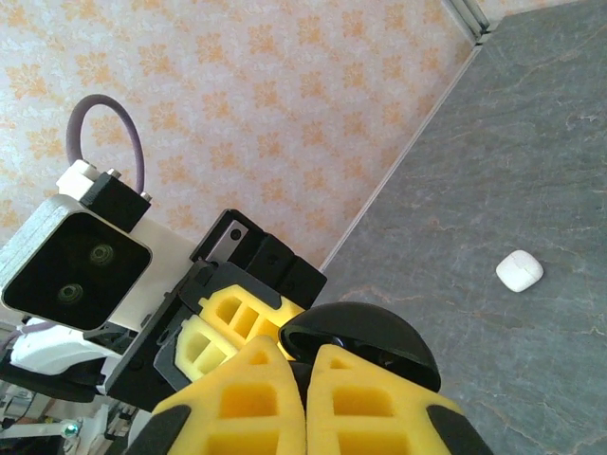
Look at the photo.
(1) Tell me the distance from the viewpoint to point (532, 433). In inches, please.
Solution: 14.4 inches.
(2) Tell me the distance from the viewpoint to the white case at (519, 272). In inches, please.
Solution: 17.2 inches.
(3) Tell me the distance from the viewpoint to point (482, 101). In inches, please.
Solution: 25.8 inches.
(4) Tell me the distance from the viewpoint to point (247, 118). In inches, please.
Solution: 27.6 inches.
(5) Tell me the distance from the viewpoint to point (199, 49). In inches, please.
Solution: 24.9 inches.
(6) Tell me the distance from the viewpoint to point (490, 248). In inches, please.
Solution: 19.7 inches.
